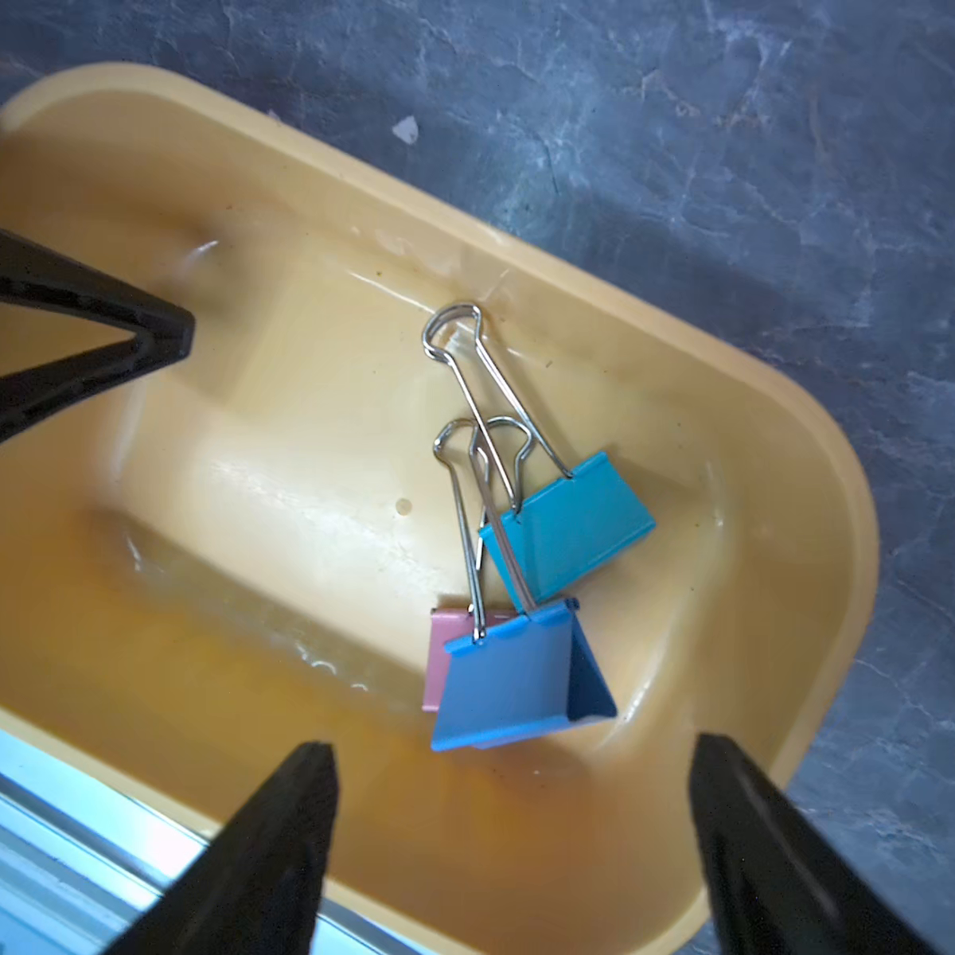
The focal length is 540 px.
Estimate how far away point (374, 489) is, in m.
0.201
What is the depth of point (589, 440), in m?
0.194
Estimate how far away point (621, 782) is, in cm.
19.2
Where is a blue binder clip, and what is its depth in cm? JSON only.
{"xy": [582, 519], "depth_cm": 18.4}
